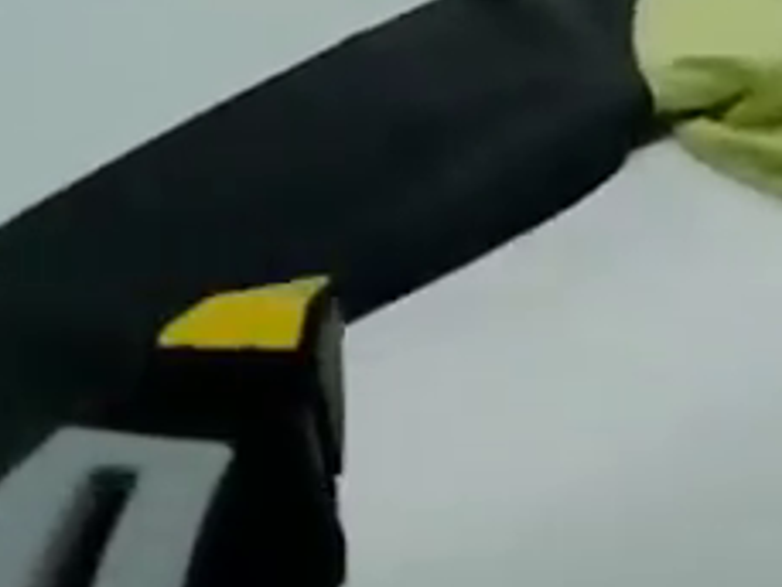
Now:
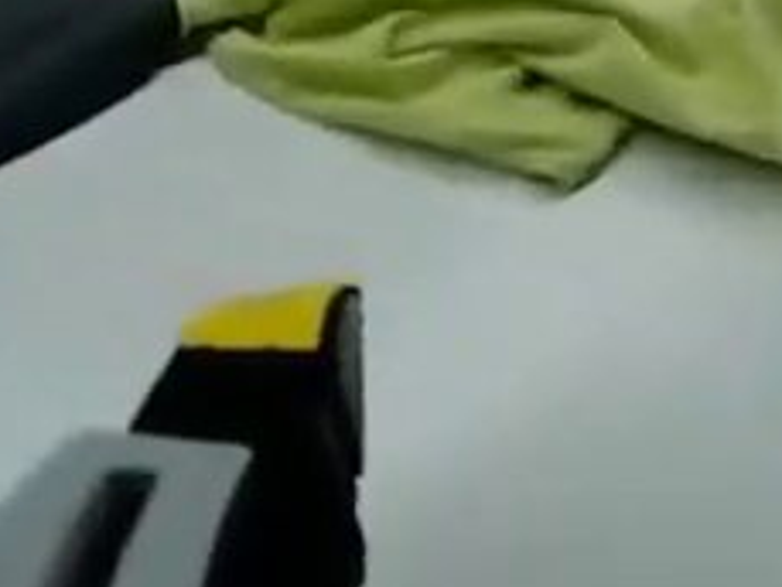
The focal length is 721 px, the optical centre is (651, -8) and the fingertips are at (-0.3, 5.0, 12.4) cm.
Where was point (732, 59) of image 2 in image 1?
out of view
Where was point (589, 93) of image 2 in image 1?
out of view
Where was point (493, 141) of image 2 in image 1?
out of view
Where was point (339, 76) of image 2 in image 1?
out of view
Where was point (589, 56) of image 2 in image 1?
out of view
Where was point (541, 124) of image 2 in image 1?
out of view
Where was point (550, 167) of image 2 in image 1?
out of view
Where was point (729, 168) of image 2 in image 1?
out of view
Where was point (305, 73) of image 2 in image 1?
[779, 161]
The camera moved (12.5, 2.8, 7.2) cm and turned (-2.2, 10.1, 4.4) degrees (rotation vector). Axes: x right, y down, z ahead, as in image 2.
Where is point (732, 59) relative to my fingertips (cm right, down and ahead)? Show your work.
In image 1: out of view, so can't triangulate
Estimated depth ~ 26.1 cm
Right of the camera = (x - centre x) * depth / focal length = (732 - 651) * 26.1 / 721 = 2.9 cm
Down from the camera = (y - centre y) * depth / focal length = (59 - (-8)) * 26.1 / 721 = 2.4 cm
Offset = (right, down, depth) - fingertips = (2.9, 2.4, 26.1) - (-0.3, 5.0, 12.4) = (3.2, -2.6, 13.7) cm
Between the fingers? no
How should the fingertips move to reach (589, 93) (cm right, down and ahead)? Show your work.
In image 1: out of view, so can't triangulate
Estimated depth ~ 25.1 cm
Right of the camera = (x - centre x) * depth / focal length = (589 - 651) * 25.1 / 721 = -2.2 cm
Down from the camera = (y - centre y) * depth / focal length = (93 - (-8)) * 25.1 / 721 = 3.5 cm
Offset = (right, down, depth) - fingertips = (-2.2, 3.5, 25.1) - (-0.3, 5.0, 12.4) = (-1.9, -1.5, 12.7) cm
Between the fingers? no
